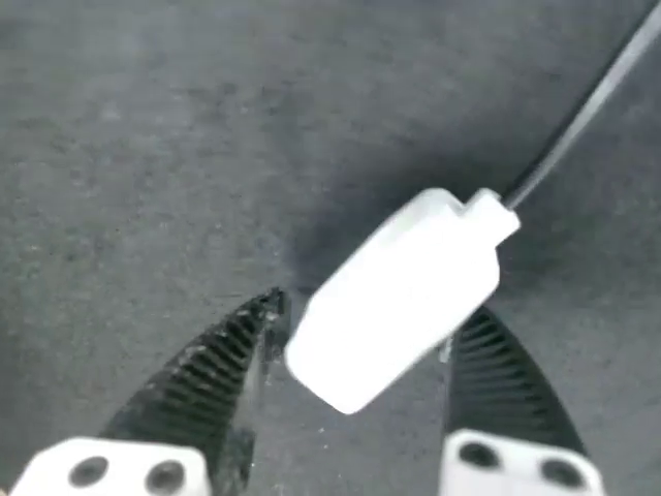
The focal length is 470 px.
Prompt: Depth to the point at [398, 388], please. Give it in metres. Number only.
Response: 0.155

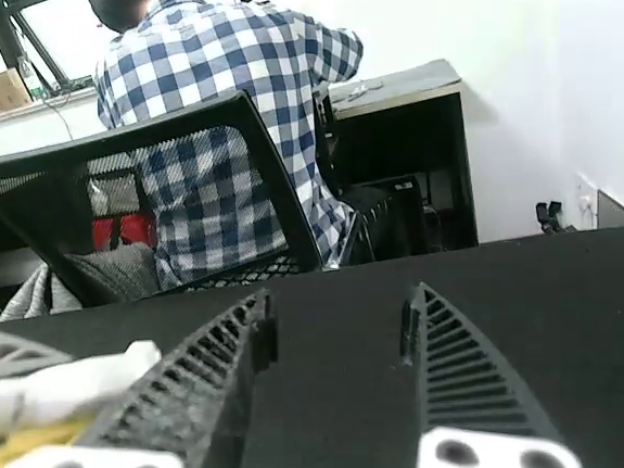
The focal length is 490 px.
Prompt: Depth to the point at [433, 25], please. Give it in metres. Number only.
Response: 1.187

